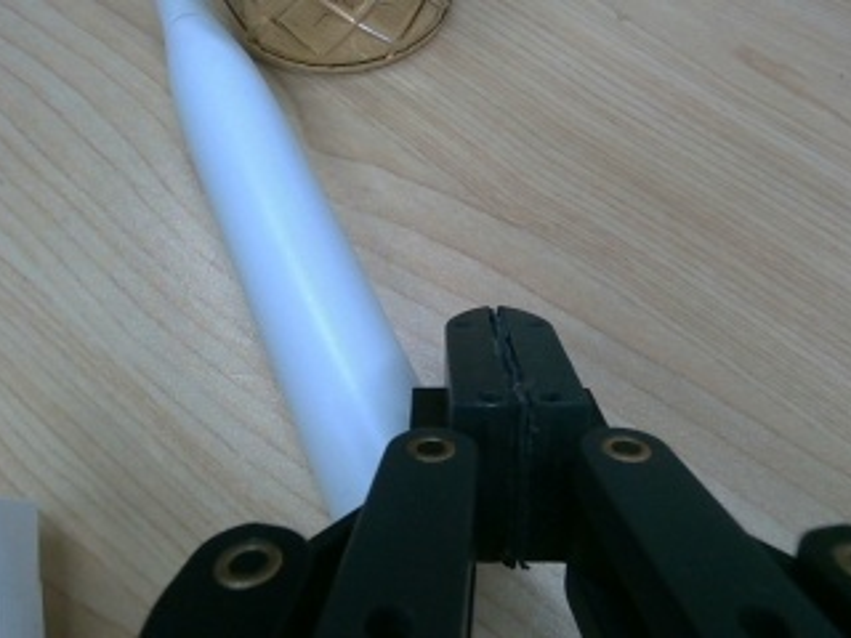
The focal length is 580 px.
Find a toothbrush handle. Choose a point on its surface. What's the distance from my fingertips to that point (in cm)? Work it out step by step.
Where the fingertips would meet: pixel (491, 363), depth: about 11.2 cm
Toothbrush handle: pixel (283, 267), depth: about 12.3 cm
Ahead = object depth - fingertip depth = 12.3 - 11.2 = 1.1 cm
Right of the fingertips: about -4.3 cm
Down from the fingertips: about -2.0 cm
Total distance = sqrt(ahead^2 + right^2 + down^2) = sqrt(1.1^2 + (-4.3)^2 + (-2.0)^2) = 4.9 cm
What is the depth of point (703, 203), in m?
0.15
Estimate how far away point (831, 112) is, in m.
0.16
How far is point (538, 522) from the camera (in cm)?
8.0
